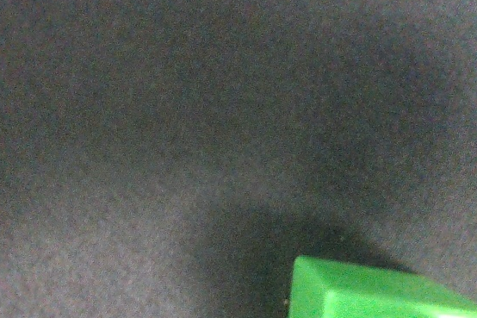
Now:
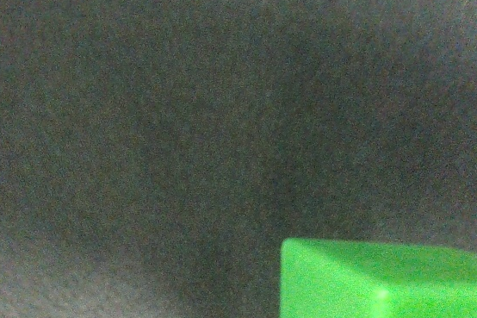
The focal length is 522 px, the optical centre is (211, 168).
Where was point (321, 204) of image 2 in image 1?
[363, 198]
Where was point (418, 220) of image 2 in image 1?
[448, 216]
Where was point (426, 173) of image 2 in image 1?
[457, 176]
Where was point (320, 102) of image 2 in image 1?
[369, 108]
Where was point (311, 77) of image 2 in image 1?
[362, 85]
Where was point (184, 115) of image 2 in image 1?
[248, 111]
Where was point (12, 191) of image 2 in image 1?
[94, 169]
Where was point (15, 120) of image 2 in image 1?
[101, 107]
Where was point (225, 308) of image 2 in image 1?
[273, 282]
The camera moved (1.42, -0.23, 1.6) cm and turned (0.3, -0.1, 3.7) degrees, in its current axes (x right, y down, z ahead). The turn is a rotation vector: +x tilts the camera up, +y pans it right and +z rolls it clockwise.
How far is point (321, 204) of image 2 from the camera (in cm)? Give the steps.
Match in image 1: (363, 198)
Lens distortion: small
With the camera's turn undone = (363, 198) rotated by (-0.3, 0.1, -3.7) degrees = (366, 191)
Parallax in x = 366 − 321 = 45 px
Pixels from centre = 366 − 211 = 155 px
Depth = (focal length × move right − pixels from centre × move ahead) / parallax = (522 × 1.42 − 155 × 1.6) / 45 = (741.24 − 248) / 45 = 493.24 / 45 = 11.0 cm
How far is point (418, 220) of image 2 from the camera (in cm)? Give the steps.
Match in image 1: (448, 216)
Lens distortion: small
With the camera's turn undone = (448, 216) rotated by (-0.3, 0.1, -3.7) degrees = (452, 203)
Parallax in x = 452 − 418 = 34 px
Pixels from centre = 452 − 211 = 241 px
Depth = (focal length × move right − pixels from centre × move ahead) / parallax = (522 × 1.42 − 241 × 1.6) / 34 = (741.24 − 385.6) / 34 = 355.64 / 34 = 10.5 cm
